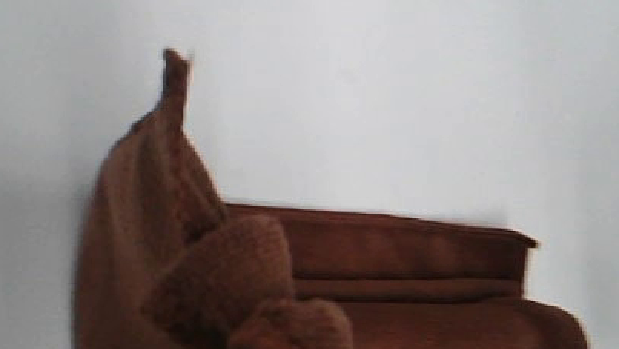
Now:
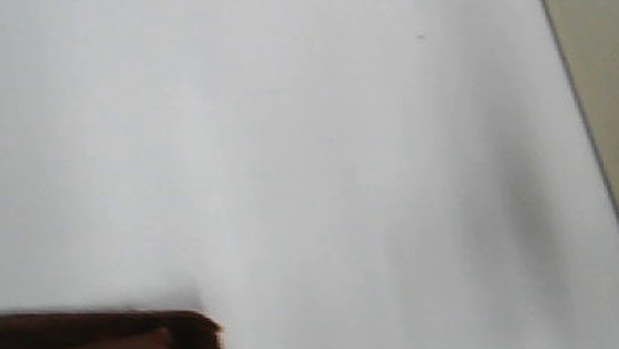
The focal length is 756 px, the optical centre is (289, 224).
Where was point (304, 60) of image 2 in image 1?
[603, 29]
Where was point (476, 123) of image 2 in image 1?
out of view
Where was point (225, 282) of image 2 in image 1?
[529, 213]
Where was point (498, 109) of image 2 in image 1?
out of view
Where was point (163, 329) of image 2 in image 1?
[490, 243]
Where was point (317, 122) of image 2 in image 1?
[609, 84]
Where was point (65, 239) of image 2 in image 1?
[417, 159]
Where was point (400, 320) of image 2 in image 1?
out of view
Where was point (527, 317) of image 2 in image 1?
out of view
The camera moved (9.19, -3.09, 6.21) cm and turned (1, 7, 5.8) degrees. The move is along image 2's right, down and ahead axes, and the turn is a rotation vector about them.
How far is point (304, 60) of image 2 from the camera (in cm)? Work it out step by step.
In image 1: (603, 29)
Lens distortion: small
Without the rotation = (603, 29) rotated by (-1, -7, -5.8) degrees = (479, 26)
Disparity in x = 479 - 304 = 175 px
Pixels from centre = 479 - 289 = 190 px
Depth = (focal length * move right - pixels from centre * move ahead) / disparity = (756 * 9.19 - 190 * 6.21) / 175 = (6947.64 - 1179.9) / 175 = 5767.74 / 175 = 33.0 cm
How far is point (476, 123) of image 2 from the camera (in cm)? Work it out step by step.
In image 1: out of view, so can't triangulate
Estimated depth ≈ 39.0 cm
